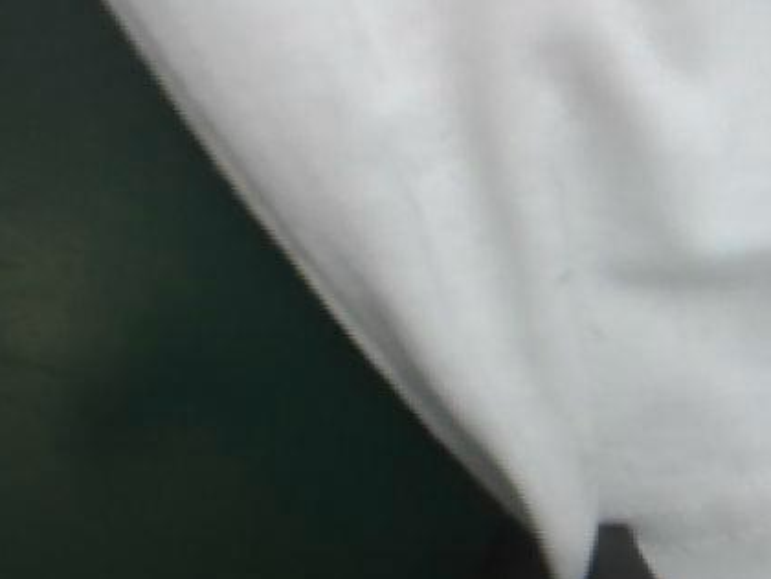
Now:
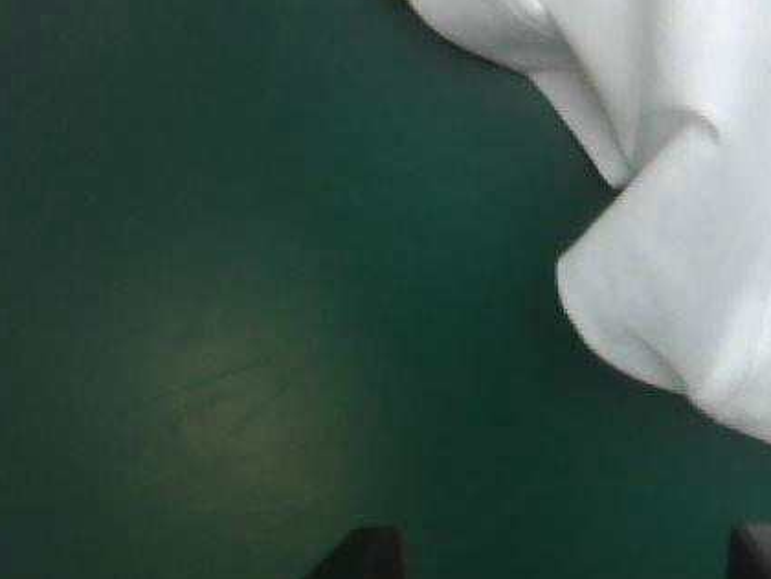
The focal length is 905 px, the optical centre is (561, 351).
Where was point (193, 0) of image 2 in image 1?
out of view
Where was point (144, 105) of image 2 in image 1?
out of view
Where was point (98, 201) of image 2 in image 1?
out of view
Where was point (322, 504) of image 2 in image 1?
out of view
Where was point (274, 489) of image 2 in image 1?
out of view
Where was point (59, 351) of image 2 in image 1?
out of view
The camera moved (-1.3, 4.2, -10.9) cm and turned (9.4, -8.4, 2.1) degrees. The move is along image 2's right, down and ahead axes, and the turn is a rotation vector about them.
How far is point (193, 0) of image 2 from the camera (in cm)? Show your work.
Match in image 1: out of view, so can't triangulate
Depth by eye ≈ 19.9 cm
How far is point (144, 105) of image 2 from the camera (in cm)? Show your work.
Match in image 1: out of view, so can't triangulate
Depth by eye ≈ 20.3 cm
